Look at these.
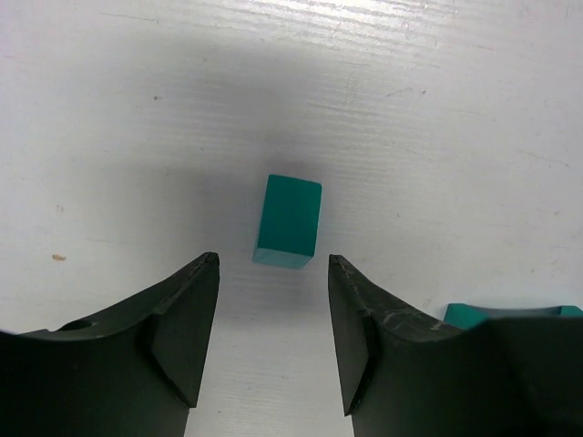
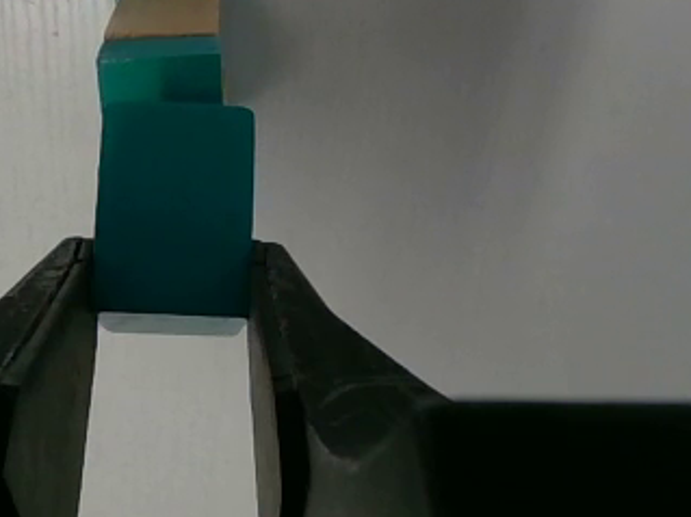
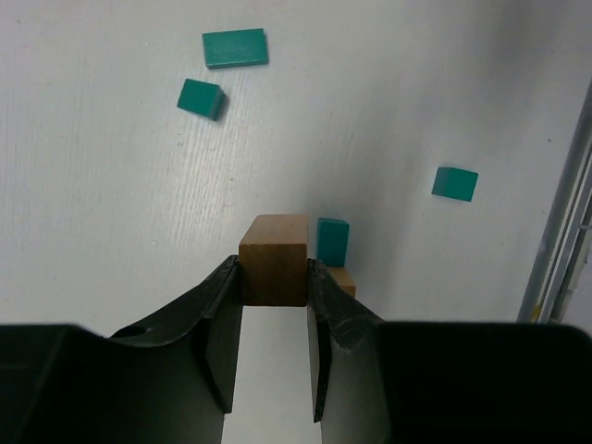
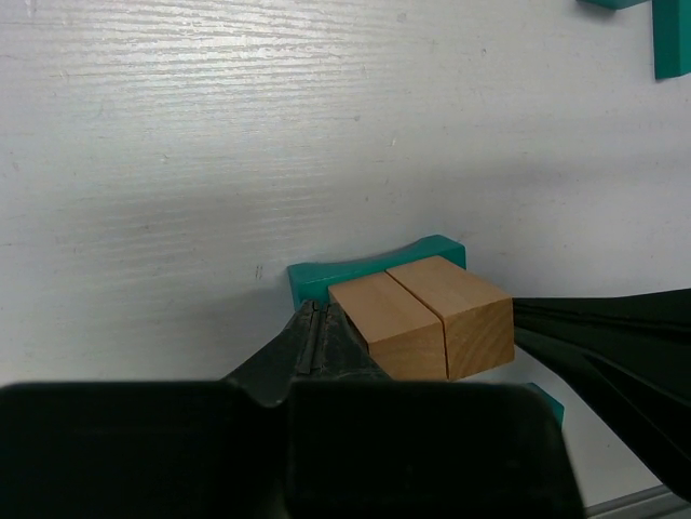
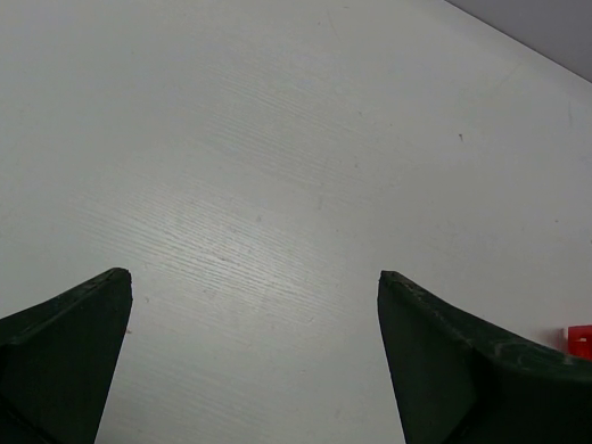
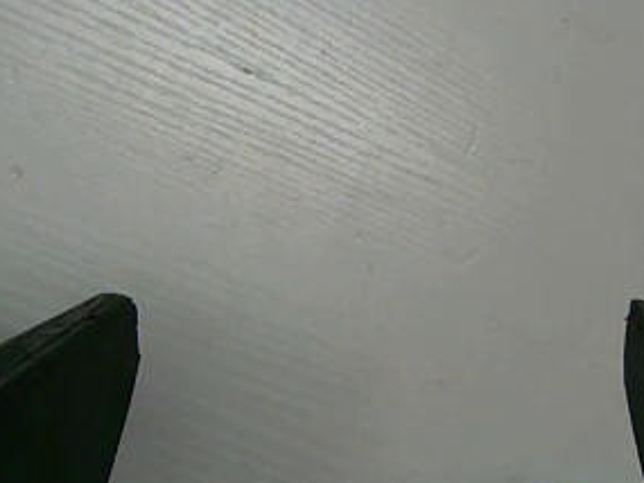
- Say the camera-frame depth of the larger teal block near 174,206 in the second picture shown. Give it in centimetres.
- Approximately 14.2 cm.
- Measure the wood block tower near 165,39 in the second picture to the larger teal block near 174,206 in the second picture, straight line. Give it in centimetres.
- About 4.9 cm apart.
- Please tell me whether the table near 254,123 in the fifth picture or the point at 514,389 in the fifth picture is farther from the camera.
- The table near 254,123 in the fifth picture, I'd say.
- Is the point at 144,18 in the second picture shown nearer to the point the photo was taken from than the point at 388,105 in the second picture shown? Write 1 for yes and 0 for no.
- 1
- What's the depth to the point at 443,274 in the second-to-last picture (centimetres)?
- I'd say 47.0 cm.
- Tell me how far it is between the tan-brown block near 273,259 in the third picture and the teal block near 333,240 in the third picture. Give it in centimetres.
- About 18.1 cm, straight-line.
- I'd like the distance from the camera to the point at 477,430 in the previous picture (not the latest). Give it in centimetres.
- 8.0 cm or so.
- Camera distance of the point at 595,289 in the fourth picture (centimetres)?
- Approximately 24.1 cm.
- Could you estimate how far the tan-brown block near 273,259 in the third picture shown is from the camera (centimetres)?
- About 13.1 cm from the camera.
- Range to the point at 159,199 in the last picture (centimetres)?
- It's roughly 27.8 cm from the lens.
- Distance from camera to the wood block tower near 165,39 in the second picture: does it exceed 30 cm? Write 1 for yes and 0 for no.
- 0
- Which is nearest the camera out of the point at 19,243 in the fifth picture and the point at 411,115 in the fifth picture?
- Pretty sure it's the point at 19,243 in the fifth picture.
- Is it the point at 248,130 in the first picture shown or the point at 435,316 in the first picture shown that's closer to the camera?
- The point at 248,130 in the first picture shown is closest.
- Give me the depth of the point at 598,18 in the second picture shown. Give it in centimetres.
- It's about 25.9 cm away.
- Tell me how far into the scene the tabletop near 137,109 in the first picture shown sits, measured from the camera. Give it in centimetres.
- 15.1 cm.
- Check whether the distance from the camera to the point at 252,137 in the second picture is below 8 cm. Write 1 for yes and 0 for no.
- 0
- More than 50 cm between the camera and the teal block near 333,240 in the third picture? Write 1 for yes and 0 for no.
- 0
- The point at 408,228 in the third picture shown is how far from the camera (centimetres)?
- It's 33.0 cm away.
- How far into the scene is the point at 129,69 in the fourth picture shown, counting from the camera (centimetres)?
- 15.2 cm from the camera.
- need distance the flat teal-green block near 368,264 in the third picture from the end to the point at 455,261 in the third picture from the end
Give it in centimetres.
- Best guess: 3.8 cm.
